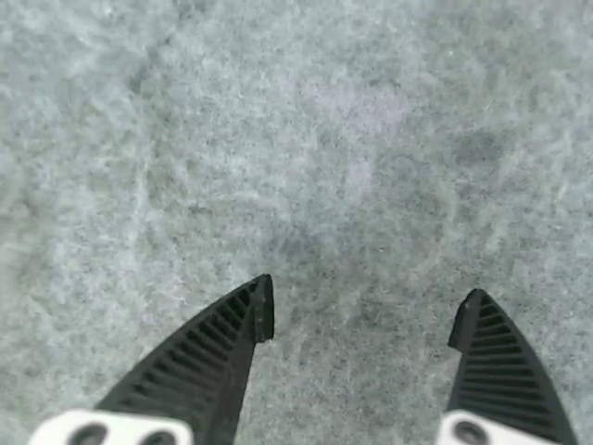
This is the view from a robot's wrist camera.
Depth-wise, pixel [531, 391] or pixel [299, 398]: which comes first?

pixel [531, 391]

What distance separates pixel [549, 131] from the camera in centimetres? A rough figure will do. Leave out the unit.

15

In this picture, how far from the camera is pixel [254, 36] in centimetres? A rough figure will do. Leave out the unit.

14

What depth does the camera see pixel [552, 334] at in centimetres? A rough figure will do. Leave out the unit.

15

